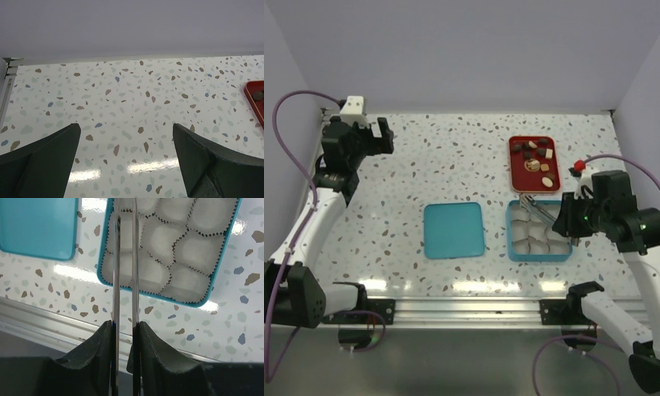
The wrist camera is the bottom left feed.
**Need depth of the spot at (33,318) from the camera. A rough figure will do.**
434 millimeters

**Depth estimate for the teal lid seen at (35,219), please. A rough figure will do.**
378 millimeters

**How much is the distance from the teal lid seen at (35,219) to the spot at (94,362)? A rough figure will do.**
401 millimeters

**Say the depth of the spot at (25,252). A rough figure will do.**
399 millimeters

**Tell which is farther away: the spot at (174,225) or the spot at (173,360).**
the spot at (174,225)

